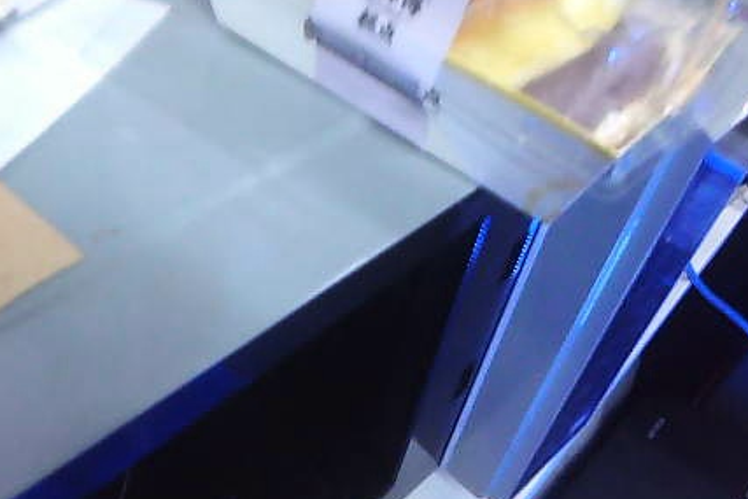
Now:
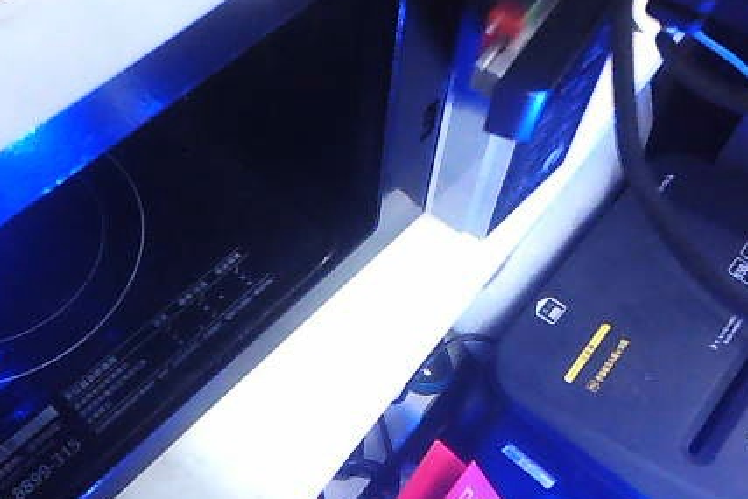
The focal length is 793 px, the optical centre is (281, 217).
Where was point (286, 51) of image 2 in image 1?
hidden
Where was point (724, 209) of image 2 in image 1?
[716, 462]
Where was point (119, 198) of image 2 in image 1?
hidden
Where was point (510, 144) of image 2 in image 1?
[552, 412]
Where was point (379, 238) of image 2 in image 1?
[391, 497]
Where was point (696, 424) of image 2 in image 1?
out of view
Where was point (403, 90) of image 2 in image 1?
[447, 355]
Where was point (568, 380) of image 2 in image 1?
out of view
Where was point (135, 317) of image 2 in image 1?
out of view
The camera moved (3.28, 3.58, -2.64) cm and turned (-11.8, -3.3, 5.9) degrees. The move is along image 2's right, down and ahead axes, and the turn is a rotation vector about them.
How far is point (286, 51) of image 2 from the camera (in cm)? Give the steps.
Same point in image 1: hidden, so can't triangulate
Estimated depth ≈ 35.4 cm
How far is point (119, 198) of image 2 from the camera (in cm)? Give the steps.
Same point in image 1: hidden, so can't triangulate
Estimated depth ≈ 43.7 cm
